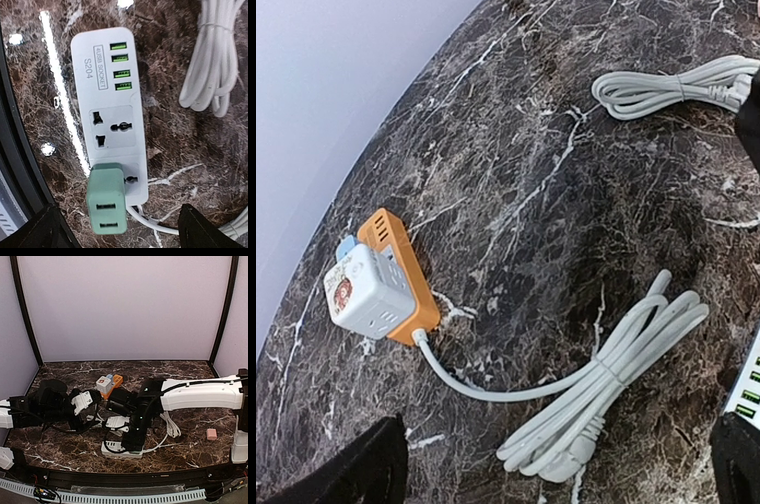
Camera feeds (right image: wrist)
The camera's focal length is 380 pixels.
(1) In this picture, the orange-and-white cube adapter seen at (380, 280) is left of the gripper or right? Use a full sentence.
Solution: To line up with the orange-and-white cube adapter seen at (380, 280), the gripper must shift left.
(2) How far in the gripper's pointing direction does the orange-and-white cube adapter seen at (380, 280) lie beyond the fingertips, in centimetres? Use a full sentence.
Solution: The forward distance from the fingertips along the gripper's axis to the orange-and-white cube adapter seen at (380, 280) is 17.5 cm.
